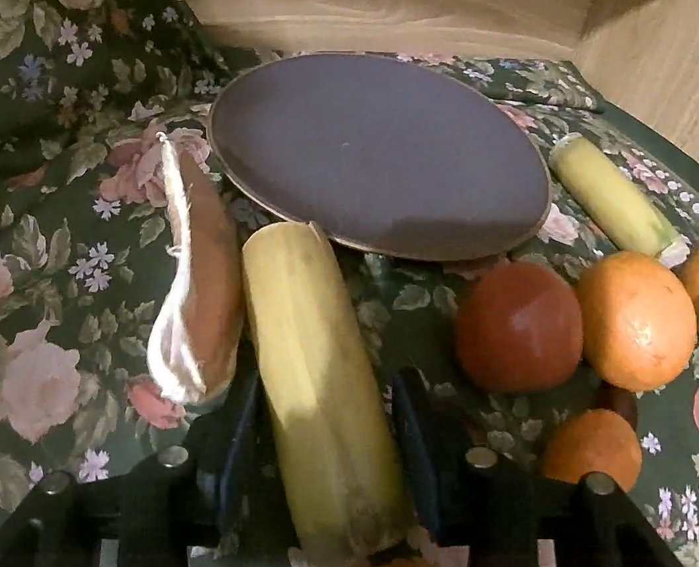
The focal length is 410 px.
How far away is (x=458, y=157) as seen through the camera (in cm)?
22.5

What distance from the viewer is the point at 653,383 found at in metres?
0.128

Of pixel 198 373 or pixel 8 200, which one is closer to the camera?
pixel 198 373

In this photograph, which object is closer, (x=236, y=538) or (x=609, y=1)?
(x=236, y=538)

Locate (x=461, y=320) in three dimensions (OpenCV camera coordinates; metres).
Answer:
(0.038, 0.013, 0.135)

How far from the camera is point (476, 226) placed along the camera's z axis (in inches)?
7.38

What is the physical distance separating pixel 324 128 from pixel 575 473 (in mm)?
206

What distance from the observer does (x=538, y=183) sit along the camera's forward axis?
0.210 metres

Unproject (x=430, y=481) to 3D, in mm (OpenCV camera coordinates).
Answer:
(17, 40, 74)

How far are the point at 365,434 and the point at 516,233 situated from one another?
12.8 cm

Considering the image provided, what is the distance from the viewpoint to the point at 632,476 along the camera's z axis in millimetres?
98

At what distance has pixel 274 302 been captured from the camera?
11.6cm

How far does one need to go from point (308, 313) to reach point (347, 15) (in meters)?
0.307

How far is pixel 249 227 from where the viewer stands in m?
0.176

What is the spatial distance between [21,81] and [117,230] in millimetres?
108

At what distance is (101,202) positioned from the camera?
170 mm

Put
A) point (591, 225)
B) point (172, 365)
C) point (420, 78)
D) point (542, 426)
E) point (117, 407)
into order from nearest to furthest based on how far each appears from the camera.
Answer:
1. point (172, 365)
2. point (117, 407)
3. point (542, 426)
4. point (591, 225)
5. point (420, 78)

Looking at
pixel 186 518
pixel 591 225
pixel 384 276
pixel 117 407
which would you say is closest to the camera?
pixel 186 518

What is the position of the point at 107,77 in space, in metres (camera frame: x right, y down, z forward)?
(-0.143, -0.123, 0.188)

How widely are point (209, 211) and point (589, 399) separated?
0.167m

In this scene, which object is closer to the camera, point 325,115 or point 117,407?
point 117,407

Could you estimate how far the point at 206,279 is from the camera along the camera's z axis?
0.111 metres

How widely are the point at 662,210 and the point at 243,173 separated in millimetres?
321
